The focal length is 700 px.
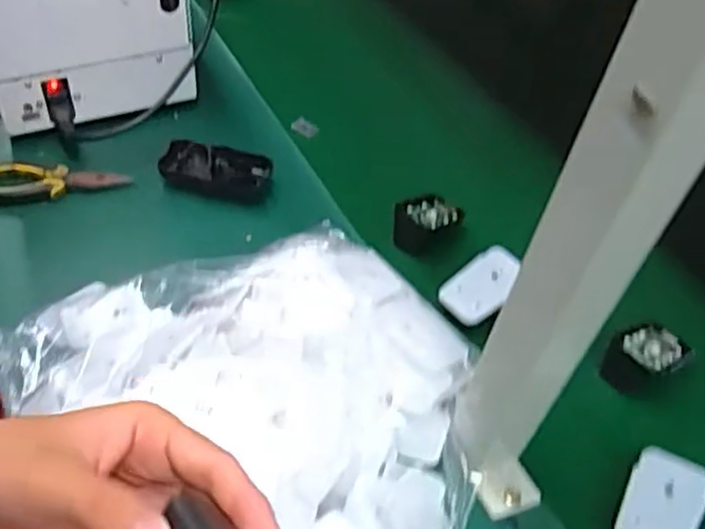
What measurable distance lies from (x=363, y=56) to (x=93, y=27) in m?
0.494

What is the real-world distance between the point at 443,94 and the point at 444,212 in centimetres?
42.9

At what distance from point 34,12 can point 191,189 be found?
0.736ft

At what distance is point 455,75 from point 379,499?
0.759 meters

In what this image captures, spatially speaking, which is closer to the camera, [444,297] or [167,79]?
[444,297]

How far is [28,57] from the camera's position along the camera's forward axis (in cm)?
68.1

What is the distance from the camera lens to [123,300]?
0.575 m

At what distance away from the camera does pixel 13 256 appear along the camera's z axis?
0.668m

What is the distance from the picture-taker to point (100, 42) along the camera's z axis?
27.82 inches

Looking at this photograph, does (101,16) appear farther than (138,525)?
Yes

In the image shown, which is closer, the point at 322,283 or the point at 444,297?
the point at 322,283

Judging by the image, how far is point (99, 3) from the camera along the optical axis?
26.93 inches

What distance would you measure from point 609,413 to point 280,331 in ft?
0.895

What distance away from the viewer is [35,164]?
2.284 feet

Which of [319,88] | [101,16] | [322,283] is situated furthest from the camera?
[319,88]

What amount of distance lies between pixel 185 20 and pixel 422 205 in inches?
12.23

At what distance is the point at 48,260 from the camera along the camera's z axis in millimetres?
675

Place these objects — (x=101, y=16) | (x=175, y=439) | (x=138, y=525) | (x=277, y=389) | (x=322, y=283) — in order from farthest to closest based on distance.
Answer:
(x=101, y=16) > (x=322, y=283) > (x=277, y=389) > (x=175, y=439) > (x=138, y=525)

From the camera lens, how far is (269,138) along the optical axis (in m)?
0.797

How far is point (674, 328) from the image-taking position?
24.96 inches

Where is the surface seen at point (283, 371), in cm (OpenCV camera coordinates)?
(-5.1, 7.7, 49.2)

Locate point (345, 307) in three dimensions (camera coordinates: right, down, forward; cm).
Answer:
(-0.9, 3.3, 52.7)

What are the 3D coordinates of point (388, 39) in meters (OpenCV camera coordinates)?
(0.043, -0.328, 1.107)
